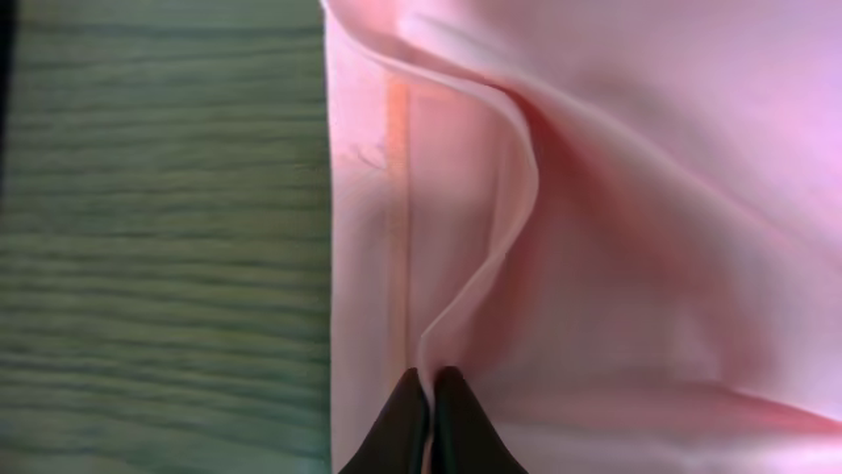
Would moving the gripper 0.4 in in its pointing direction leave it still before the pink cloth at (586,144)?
yes

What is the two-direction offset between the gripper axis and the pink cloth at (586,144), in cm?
4 cm right, then 5 cm up

